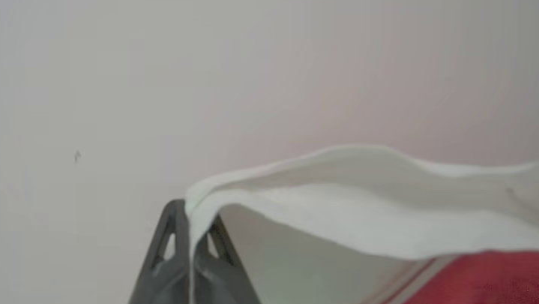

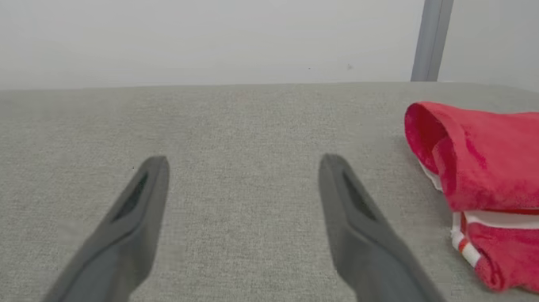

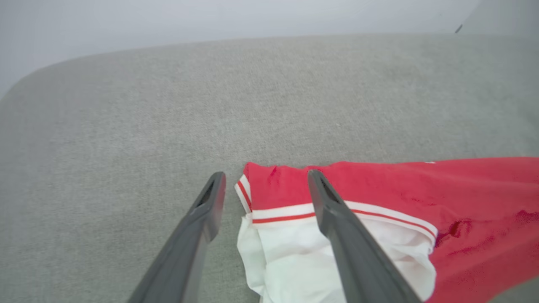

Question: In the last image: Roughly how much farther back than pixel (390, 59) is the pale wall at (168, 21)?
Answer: 6.3 centimeters

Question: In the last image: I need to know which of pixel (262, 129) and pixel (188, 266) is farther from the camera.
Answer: Pixel (262, 129)

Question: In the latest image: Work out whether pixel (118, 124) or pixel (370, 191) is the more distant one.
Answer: Pixel (118, 124)

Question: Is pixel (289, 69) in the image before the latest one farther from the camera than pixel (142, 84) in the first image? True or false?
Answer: True

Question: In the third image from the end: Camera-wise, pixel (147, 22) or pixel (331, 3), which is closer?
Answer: Pixel (147, 22)

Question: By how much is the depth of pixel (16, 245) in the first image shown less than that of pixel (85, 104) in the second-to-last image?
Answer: 14.3 centimeters

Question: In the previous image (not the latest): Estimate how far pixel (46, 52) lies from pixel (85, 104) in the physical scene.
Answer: 27.3 centimeters

